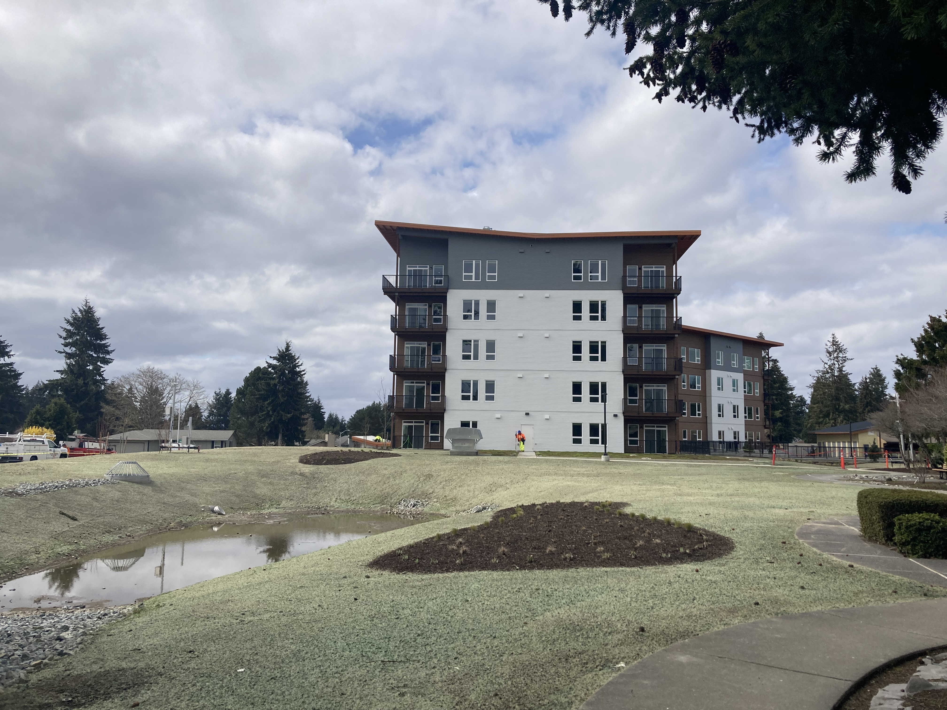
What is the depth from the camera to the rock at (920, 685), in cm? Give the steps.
Edges: (905, 691), (936, 685)
True size across the view ≈ 24.5 cm
Apparent size = √((936 − 905)² + (691 − 685)²) = 32 px
Focal length ≈ 640 px
Distance = focal length × true size ÷ apparent size = 640 × 24.5 ÷ 32 = 490.0 cm
